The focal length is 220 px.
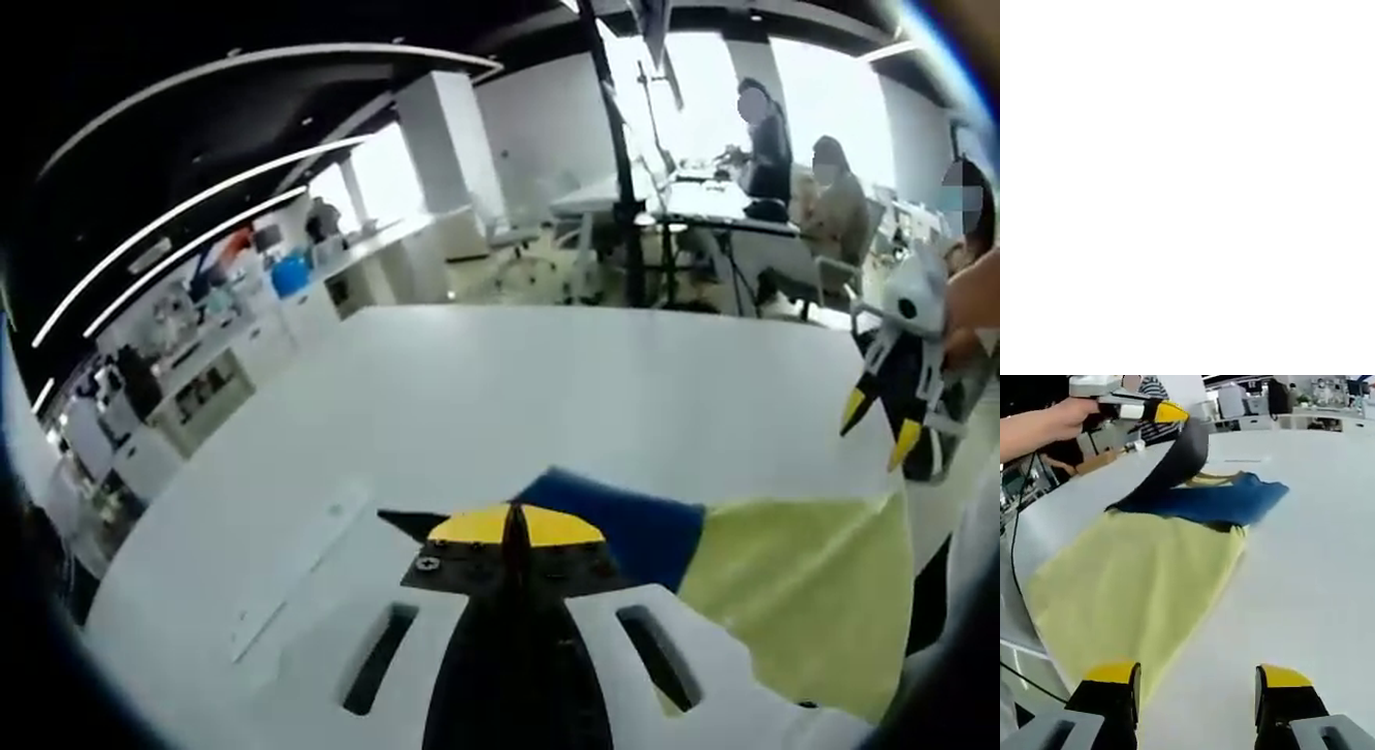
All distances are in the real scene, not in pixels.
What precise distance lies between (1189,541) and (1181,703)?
185mm

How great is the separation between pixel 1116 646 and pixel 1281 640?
0.436 feet

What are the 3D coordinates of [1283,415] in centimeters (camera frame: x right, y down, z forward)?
(99.8, -154.2, 175.7)

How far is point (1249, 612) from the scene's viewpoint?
0.165 metres

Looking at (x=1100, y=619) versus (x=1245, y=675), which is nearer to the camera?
(x=1245, y=675)

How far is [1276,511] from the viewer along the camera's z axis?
274mm

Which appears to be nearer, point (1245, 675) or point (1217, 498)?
point (1245, 675)

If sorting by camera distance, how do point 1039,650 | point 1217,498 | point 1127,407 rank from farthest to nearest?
point 1217,498
point 1127,407
point 1039,650

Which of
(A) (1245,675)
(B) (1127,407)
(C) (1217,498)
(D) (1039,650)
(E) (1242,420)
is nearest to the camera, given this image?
(A) (1245,675)

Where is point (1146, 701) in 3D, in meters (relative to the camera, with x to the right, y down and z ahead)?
(-0.028, 0.095, 0.127)

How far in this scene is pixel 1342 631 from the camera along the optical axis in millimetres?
123

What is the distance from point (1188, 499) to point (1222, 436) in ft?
2.587

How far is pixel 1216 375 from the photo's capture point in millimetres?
4300

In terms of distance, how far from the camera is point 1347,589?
14.8cm

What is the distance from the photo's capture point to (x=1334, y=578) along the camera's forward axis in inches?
6.32

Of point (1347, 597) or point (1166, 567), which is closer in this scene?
point (1347, 597)

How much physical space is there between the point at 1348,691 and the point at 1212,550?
0.624 ft

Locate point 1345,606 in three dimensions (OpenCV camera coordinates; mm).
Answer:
(124, 34, 137)

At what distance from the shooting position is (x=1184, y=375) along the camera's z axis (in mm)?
2366

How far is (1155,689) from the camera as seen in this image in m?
0.133

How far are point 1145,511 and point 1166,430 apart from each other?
1528 millimetres

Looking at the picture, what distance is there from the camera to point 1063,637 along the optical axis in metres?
0.195

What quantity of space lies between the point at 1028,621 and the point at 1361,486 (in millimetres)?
579
